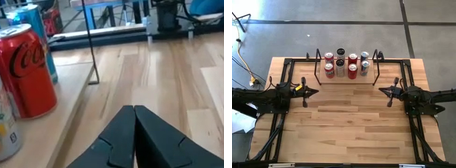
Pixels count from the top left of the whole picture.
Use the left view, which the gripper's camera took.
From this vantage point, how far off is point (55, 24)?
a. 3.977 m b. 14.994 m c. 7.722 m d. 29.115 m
a
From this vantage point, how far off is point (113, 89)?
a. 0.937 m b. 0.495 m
b
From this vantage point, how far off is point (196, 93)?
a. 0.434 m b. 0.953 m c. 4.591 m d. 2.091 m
a
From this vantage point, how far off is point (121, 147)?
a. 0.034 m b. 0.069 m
b
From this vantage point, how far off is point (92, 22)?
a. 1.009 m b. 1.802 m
b
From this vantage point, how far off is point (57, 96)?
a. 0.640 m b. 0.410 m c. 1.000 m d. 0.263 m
b
